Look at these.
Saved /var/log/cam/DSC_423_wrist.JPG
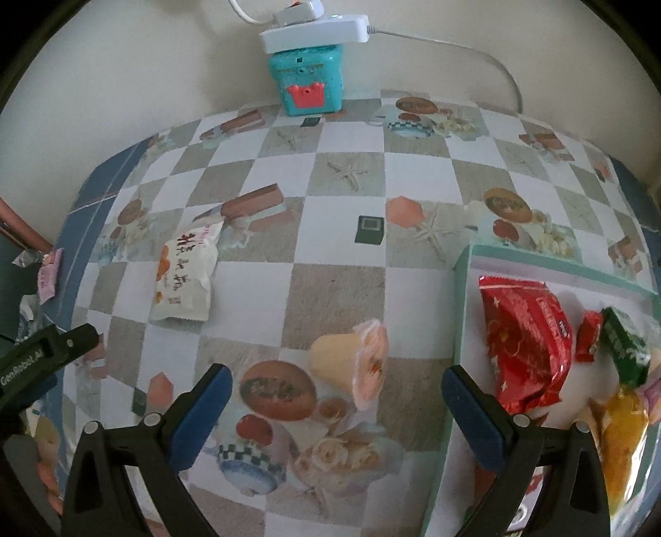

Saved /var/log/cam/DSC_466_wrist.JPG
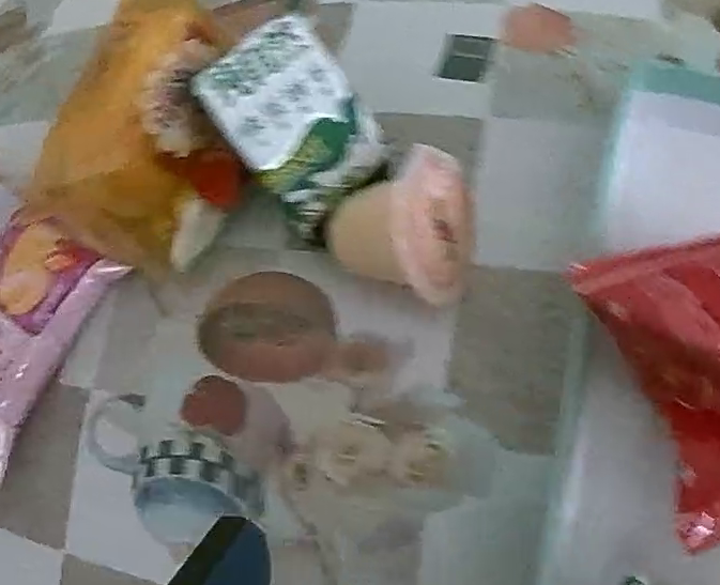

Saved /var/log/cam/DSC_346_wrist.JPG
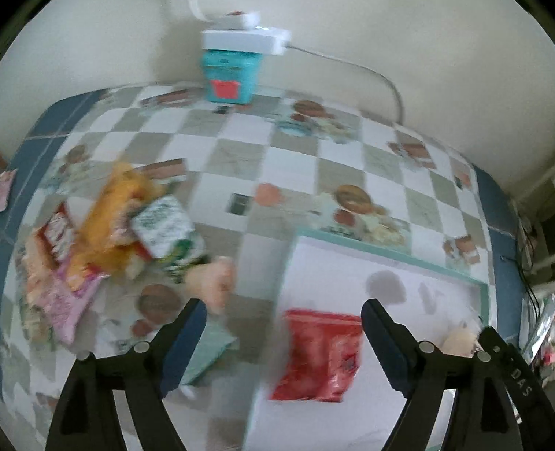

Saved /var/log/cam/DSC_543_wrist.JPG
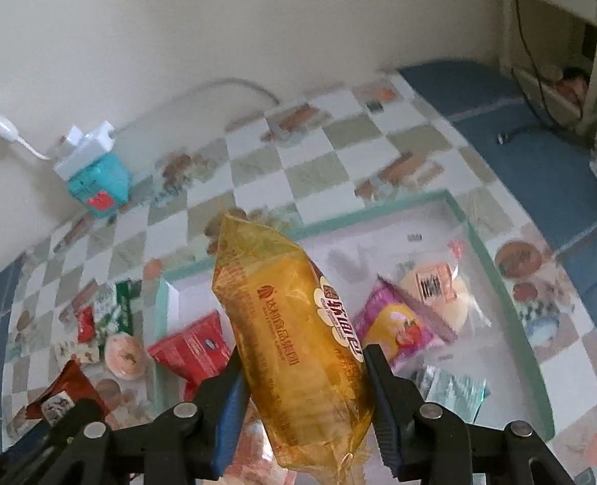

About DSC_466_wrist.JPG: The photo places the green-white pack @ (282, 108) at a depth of 8.0 inches.
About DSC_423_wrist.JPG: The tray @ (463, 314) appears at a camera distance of 5.0 inches.
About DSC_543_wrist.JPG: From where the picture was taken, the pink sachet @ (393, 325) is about 6.9 inches away.
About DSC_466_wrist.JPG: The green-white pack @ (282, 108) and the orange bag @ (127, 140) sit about 2.0 inches from each other.
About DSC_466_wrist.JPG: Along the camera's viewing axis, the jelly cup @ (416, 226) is 7.5 inches out.
